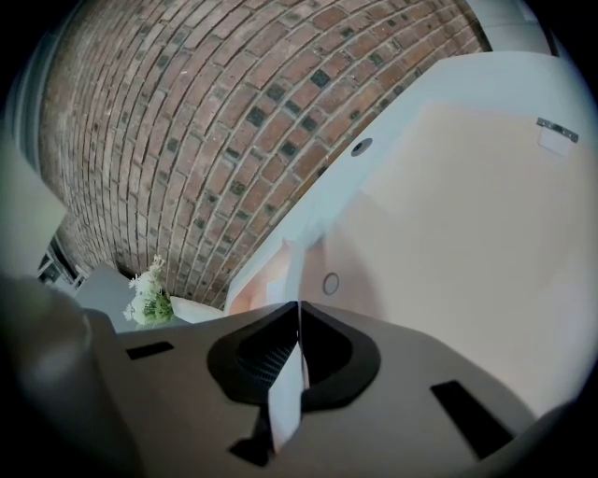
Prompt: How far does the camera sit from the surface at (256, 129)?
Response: ~304 mm

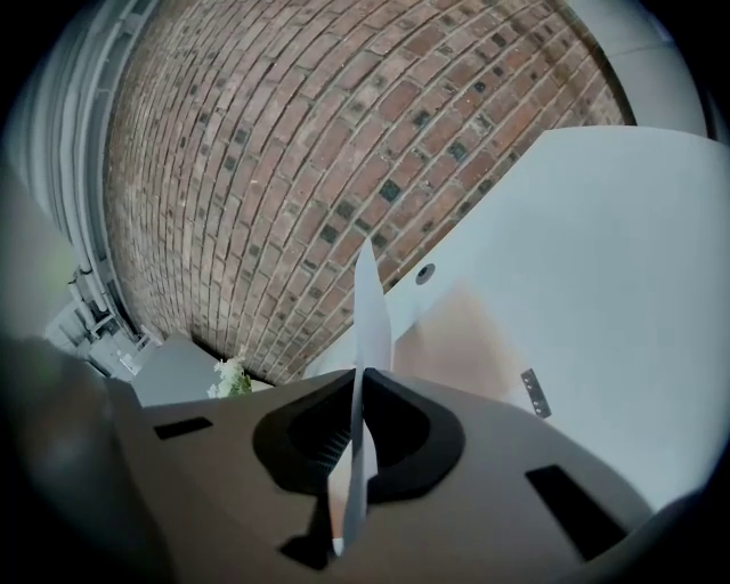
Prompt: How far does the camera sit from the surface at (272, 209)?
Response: ~414 mm

